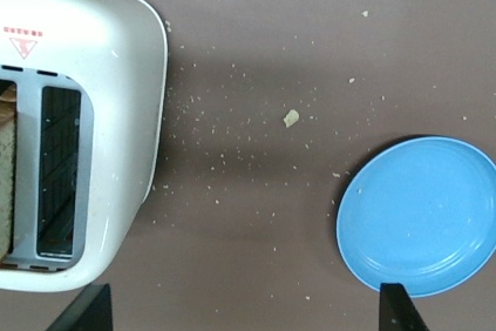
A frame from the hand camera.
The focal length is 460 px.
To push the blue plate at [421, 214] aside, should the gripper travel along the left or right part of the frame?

right

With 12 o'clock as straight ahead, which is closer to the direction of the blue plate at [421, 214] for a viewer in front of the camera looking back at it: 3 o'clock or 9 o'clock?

9 o'clock

